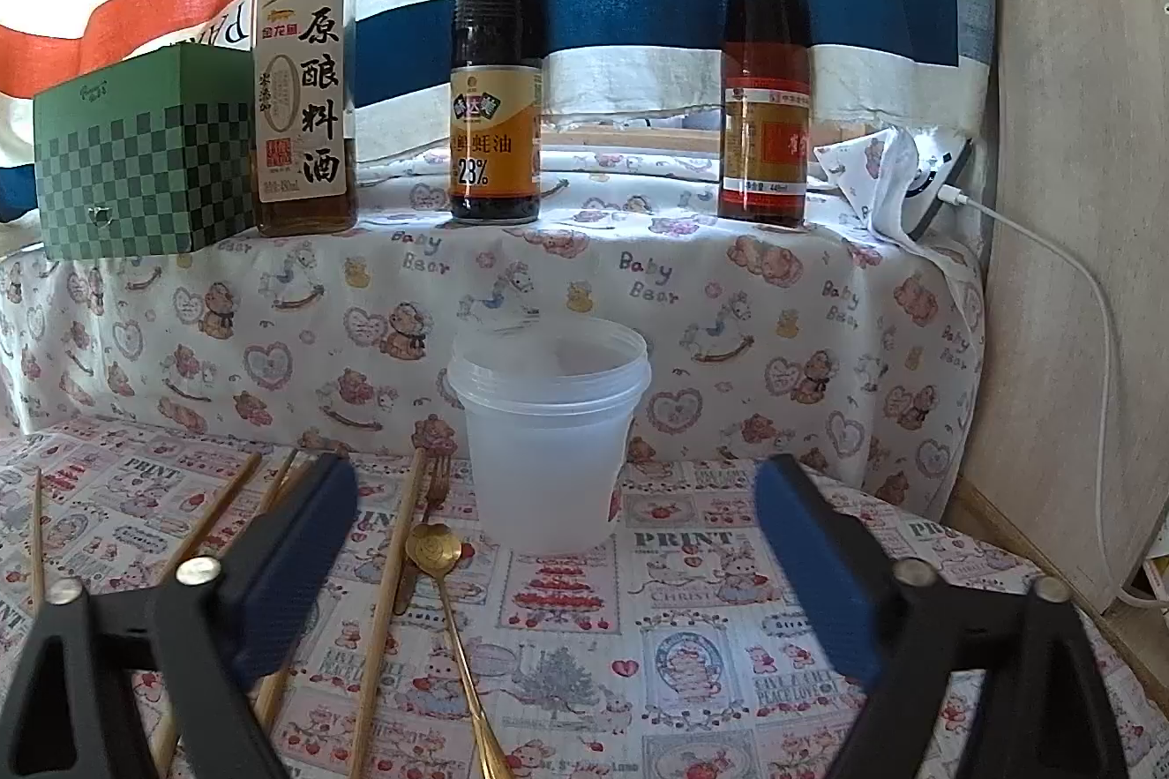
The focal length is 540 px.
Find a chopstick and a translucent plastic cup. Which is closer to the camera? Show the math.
Chopstick: at (422, 460), depth ≈ 32.7 cm
Translucent plastic cup: at (549, 393), depth ≈ 22.0 cm
Compare the depths: 22.0 < 32.7
Closer to the camera: translucent plastic cup
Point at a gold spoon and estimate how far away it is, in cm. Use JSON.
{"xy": [431, 544], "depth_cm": 24.7}
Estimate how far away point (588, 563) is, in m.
0.250
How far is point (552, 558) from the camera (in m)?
0.253
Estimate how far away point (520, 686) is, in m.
0.175
